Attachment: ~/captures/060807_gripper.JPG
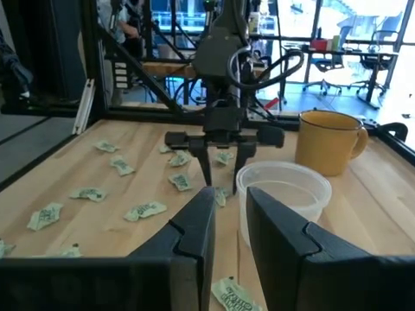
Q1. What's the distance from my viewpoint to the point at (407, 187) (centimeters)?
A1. I'd estimate 48.6 cm.

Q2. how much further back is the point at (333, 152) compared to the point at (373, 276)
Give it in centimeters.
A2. I'd say 45.0 cm.

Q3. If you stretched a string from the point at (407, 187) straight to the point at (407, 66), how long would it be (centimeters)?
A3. Best guess: 450.3 cm.

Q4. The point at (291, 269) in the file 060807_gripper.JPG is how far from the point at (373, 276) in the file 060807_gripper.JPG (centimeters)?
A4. About 2.9 cm, straight-line.

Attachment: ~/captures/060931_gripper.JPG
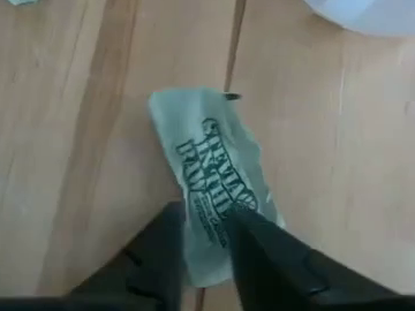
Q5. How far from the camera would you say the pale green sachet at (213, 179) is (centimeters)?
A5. The depth is 11.0 cm.

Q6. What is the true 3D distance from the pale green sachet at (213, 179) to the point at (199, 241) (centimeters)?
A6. I get 1.8 cm.

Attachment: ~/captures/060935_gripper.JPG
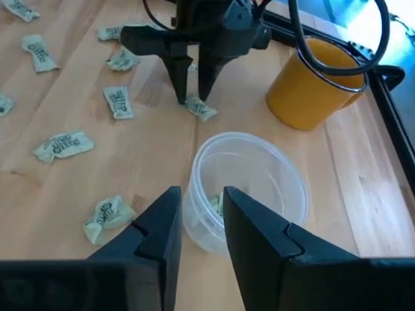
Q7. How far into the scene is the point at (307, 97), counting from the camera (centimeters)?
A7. Its depth is about 40.7 cm.

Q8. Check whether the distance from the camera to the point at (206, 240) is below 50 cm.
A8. Yes

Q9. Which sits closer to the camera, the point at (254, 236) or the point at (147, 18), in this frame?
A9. The point at (254, 236) is in front.

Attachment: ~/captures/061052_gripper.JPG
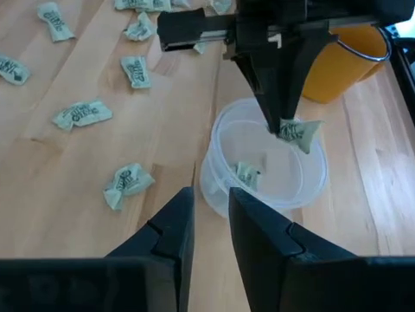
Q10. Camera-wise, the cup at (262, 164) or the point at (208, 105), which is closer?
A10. The cup at (262, 164) sits closer.

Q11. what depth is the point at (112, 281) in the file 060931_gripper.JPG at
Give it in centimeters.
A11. I'd say 6.2 cm.

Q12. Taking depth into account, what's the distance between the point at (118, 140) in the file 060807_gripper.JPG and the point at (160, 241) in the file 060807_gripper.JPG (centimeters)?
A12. It comes to 59.1 cm.

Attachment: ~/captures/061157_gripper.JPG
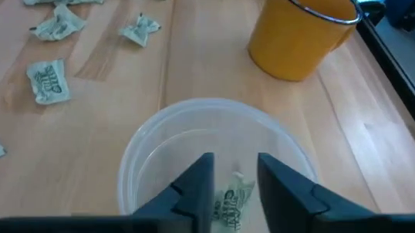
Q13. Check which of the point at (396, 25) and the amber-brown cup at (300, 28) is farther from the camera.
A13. The point at (396, 25).

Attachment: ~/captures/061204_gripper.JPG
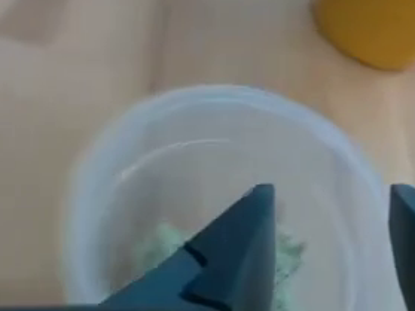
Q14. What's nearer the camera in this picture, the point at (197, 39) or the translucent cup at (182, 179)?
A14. That would be the translucent cup at (182, 179).

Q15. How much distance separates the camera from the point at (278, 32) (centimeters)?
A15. The point at (278, 32) sits about 33.4 cm away.

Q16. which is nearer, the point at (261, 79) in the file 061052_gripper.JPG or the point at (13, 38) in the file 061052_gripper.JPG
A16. The nearer one is the point at (261, 79) in the file 061052_gripper.JPG.

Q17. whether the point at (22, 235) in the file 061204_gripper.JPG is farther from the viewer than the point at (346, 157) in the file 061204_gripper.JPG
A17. Yes

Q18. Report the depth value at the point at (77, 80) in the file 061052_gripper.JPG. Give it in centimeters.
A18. Depth: 31.1 cm.

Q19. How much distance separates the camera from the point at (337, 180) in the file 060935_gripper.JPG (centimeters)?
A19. 42.4 cm or so.

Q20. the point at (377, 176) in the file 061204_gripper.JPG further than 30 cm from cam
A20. No

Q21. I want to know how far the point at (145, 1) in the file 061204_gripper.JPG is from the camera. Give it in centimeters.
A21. The camera is 31.8 cm from the point at (145, 1) in the file 061204_gripper.JPG.

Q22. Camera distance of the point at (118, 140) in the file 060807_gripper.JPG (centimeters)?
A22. Maybe 62.4 cm.

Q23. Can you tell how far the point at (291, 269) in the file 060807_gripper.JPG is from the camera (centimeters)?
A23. Its depth is about 6.5 cm.

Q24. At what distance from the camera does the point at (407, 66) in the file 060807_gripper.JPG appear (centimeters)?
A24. 397.0 cm.

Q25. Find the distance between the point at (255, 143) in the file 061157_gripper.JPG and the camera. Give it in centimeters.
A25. Estimated at 16.8 cm.

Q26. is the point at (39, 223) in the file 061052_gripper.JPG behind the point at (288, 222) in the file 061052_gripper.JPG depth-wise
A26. Yes

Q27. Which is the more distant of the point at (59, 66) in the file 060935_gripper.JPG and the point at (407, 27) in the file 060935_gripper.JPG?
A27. The point at (407, 27) in the file 060935_gripper.JPG is the farther one.

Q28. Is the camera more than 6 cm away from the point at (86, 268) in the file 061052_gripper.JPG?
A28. No

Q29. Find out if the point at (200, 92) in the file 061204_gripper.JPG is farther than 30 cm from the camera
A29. No

